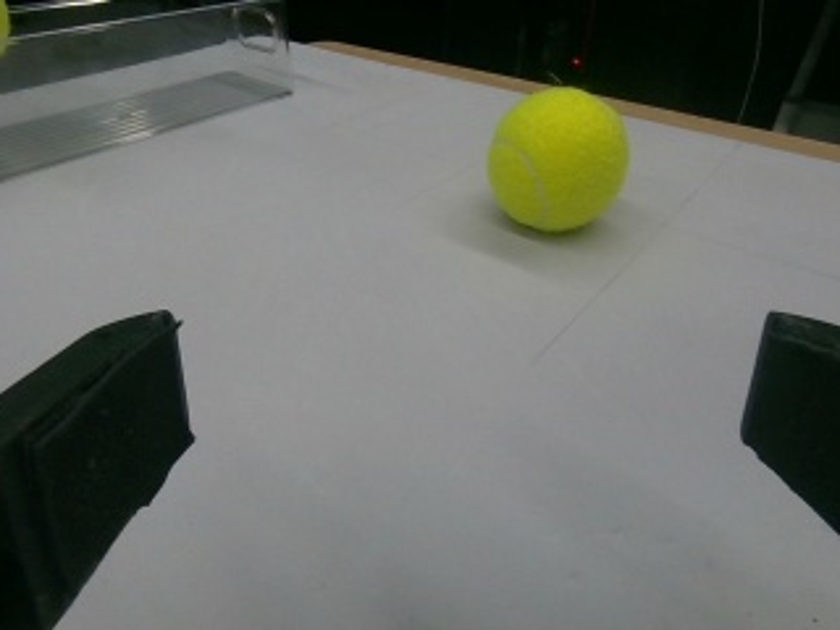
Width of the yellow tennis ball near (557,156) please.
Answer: 0.062m
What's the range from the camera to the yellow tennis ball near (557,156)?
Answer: 0.245m
